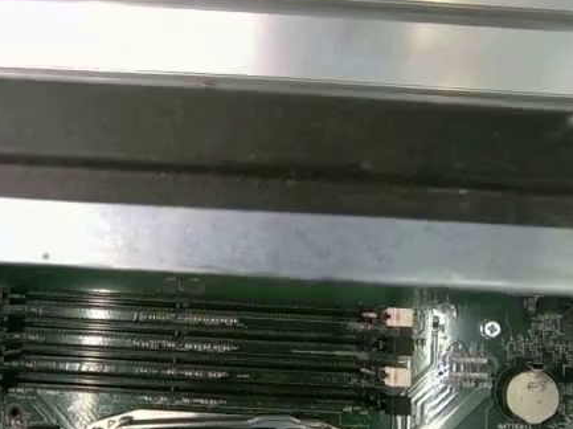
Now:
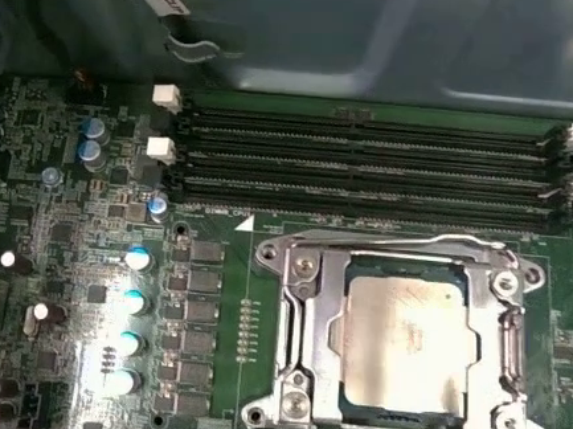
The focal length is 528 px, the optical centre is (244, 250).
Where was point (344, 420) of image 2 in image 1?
out of view
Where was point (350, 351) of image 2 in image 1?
out of view
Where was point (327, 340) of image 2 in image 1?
out of view
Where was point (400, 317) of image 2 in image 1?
out of view
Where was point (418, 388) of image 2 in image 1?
out of view
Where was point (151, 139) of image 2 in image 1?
out of view
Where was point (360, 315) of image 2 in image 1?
out of view
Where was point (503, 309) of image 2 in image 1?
out of view
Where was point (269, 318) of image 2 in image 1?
out of view
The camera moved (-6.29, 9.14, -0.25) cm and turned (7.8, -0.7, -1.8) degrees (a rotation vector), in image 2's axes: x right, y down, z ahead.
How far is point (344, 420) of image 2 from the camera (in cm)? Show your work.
Same point in image 1: out of view, so can't triangulate
Depth by eye: about 17.2 cm
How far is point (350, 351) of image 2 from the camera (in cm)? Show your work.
Same point in image 1: out of view, so can't triangulate
Depth by eye: about 17.3 cm
